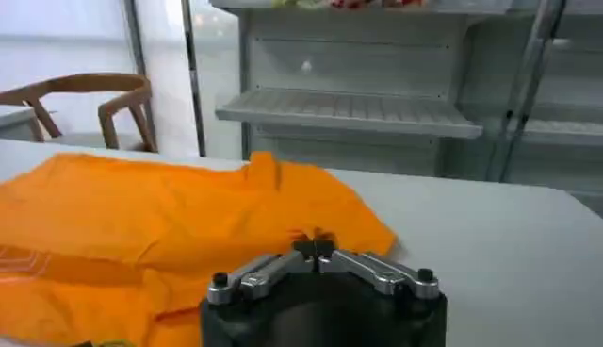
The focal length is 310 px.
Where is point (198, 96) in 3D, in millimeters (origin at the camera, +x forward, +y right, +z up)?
(1005, -345, 267)

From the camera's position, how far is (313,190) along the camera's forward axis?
0.46 meters

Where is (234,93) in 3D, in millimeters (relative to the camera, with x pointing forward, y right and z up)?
(1275, -291, 350)

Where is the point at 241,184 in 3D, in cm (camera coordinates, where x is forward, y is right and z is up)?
(46.7, -9.5, -0.7)

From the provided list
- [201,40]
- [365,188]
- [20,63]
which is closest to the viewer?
[365,188]

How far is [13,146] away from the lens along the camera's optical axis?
23.21 inches

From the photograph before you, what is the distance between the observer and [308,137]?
144.1 cm

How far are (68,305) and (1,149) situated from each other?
50.5cm

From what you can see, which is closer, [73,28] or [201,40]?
[201,40]

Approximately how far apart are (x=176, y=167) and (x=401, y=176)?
1.195ft

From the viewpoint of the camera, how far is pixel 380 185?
1.562 ft

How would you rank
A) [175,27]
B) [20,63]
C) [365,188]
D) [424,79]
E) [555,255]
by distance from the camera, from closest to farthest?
[555,255]
[365,188]
[424,79]
[175,27]
[20,63]

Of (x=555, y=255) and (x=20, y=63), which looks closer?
(x=555, y=255)

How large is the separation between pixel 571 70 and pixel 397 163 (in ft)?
2.28

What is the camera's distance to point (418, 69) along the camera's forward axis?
127.2cm

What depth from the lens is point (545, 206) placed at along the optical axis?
0.43m

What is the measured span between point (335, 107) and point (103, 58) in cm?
146.8

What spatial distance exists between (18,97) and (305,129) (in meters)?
1.27

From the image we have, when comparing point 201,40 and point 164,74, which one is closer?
point 201,40

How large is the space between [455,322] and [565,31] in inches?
49.14

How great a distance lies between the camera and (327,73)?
4.399ft

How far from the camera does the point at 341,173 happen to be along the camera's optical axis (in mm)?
513

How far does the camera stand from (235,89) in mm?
1287
